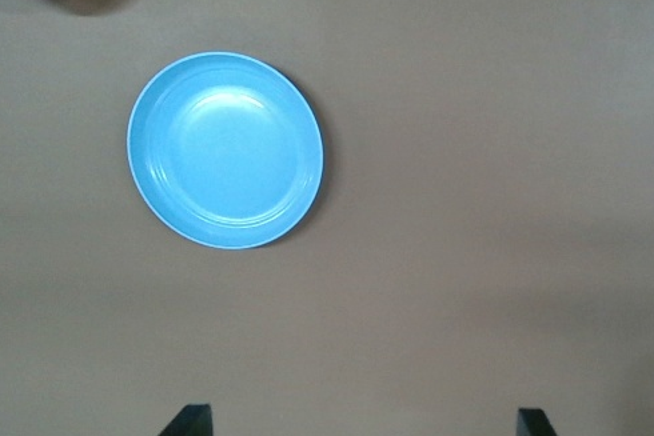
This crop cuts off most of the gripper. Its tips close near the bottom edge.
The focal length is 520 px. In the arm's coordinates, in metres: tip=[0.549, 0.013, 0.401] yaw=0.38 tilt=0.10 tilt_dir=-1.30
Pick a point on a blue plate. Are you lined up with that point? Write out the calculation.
Blue plate: at (223, 136)
Going straight down, the gripper lands at: (393, 210)
Offset right in the image ≈ -0.175 m
Offset up in the image ≈ 0.081 m
Image right, in the arm's axes = (cos(yaw), sin(yaw)) = (cos(0.38), sin(0.38)) = (0.929, 0.371)
Image up, in the arm's axes = (-sin(yaw), cos(yaw)) = (-0.371, 0.929)
Move = offset right × image right + offset up × image up = -0.175 × (0.929, 0.371) + 0.081 × (-0.371, 0.929) = (-0.193, 0.010) m
Target = tip + move = (0.549, 0.013) + (-0.193, 0.010) = (0.356, 0.023) m
Length of the move = √((-0.193)² + 0.010²) = 0.193 m
Lined up (within 0.02 m)? 0.193 ≥ 0.02, so no
